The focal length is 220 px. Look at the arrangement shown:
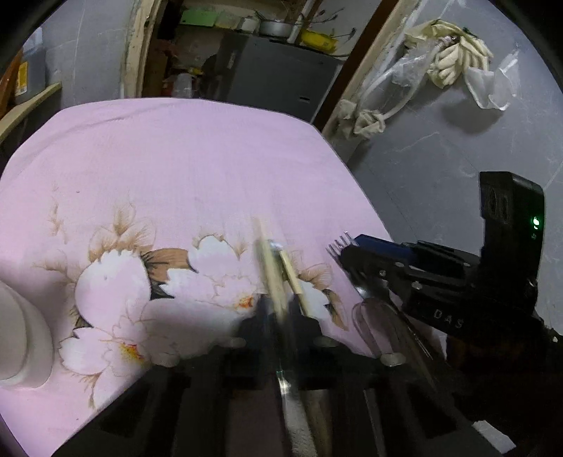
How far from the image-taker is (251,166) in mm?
201

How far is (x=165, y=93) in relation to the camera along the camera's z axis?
39.18 inches

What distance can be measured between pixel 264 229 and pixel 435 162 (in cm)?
63.5

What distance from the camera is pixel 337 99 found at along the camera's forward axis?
2.132ft

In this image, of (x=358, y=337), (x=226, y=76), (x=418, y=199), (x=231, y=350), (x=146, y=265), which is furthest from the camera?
(x=226, y=76)

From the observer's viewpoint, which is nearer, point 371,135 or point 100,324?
point 100,324

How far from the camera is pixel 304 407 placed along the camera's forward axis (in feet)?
0.299

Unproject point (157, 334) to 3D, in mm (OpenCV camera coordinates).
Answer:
(-62, 46, 93)

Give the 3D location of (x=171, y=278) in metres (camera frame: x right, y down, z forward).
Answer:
(-0.060, 0.019, 0.112)

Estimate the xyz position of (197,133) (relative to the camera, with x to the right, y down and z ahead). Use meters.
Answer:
(-0.087, -0.120, 0.200)

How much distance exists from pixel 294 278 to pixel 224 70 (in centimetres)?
113.4

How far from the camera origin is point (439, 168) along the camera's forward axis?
0.485 meters

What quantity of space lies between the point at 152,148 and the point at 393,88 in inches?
28.59

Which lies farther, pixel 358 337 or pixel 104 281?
pixel 358 337

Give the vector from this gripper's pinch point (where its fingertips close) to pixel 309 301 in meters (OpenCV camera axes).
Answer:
(0.021, 0.003, 0.010)

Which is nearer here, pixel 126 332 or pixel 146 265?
pixel 126 332

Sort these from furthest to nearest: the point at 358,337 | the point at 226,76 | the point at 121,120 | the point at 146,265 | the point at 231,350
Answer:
the point at 226,76
the point at 121,120
the point at 358,337
the point at 146,265
the point at 231,350

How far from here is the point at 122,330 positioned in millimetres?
85

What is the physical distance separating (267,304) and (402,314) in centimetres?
11.7

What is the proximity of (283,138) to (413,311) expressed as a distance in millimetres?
251

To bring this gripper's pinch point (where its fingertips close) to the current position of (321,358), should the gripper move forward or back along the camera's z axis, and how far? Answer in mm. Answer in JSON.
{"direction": "back", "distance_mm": 59}

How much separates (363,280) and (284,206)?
3.62 inches

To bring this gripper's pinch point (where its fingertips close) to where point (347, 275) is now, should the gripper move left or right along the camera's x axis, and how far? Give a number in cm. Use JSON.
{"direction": "right", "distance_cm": 5.6}

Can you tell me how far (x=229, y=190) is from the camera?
0.171 meters

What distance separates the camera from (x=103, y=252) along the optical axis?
10.0 cm

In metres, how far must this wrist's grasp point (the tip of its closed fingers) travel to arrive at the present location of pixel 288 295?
0.009

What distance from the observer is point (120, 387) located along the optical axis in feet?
0.222
